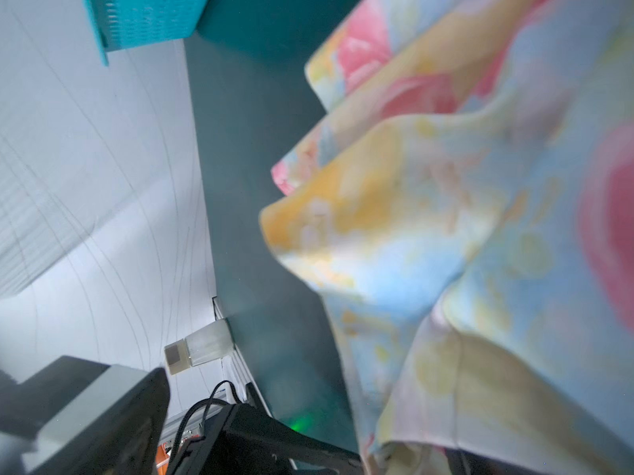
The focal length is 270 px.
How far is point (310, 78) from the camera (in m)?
0.144
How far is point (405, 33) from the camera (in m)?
0.098
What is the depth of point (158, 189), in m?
0.474
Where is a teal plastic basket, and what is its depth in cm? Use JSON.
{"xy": [129, 23], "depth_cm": 26.0}
